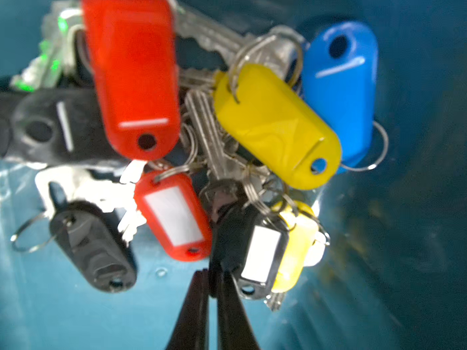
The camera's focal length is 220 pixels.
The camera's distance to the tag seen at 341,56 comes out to 70 mm.
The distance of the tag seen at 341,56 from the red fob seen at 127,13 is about 65 mm.
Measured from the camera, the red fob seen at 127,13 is 62 mm away.
